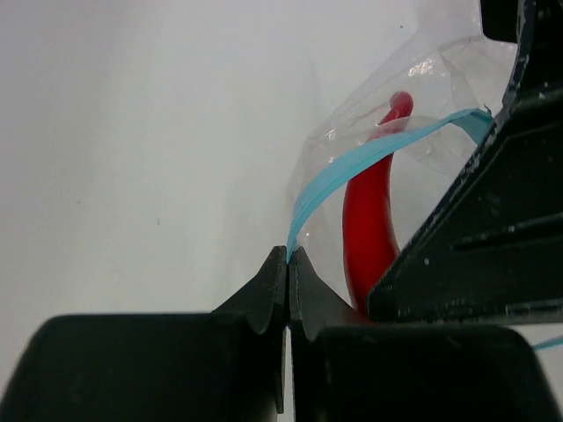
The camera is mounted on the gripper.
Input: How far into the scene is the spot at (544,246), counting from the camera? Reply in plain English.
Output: By my estimate, the spot at (544,246) is 0.095 m from the camera.
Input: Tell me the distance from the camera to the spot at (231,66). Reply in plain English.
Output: In this image, the depth of the spot at (231,66) is roughly 0.406 m.
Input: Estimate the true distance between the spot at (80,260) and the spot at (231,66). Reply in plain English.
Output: Measured point to point, the spot at (80,260) and the spot at (231,66) are 0.267 m apart.
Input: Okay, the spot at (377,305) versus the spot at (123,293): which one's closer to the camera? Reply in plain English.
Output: Between the spot at (377,305) and the spot at (123,293), the one more in the foreground is the spot at (377,305).
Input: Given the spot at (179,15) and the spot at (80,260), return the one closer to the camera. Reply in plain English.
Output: For the spot at (179,15) versus the spot at (80,260), closer to the camera is the spot at (80,260).
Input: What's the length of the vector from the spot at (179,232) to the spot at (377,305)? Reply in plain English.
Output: The spot at (179,232) and the spot at (377,305) are 0.229 m apart.
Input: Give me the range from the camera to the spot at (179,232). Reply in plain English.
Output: Measured from the camera, the spot at (179,232) is 0.308 m away.
